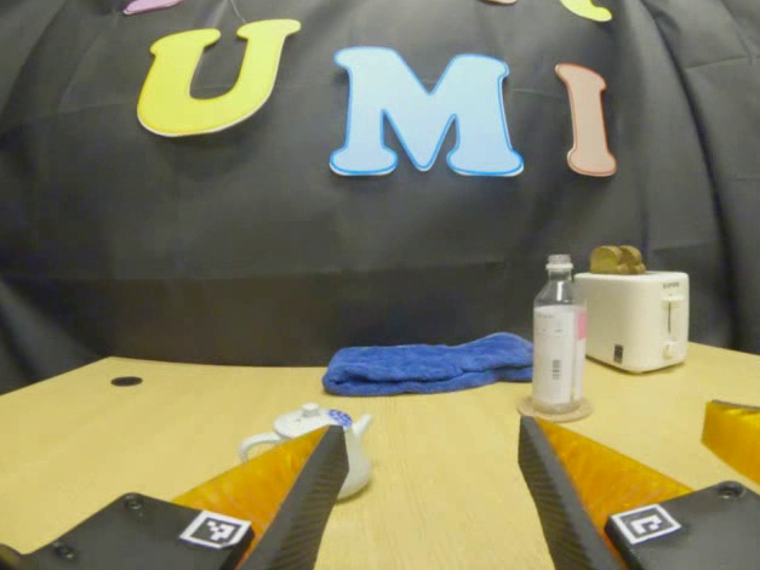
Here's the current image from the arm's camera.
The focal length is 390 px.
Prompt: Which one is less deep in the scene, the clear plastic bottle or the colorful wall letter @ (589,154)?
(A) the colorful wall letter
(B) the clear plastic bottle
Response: (B)

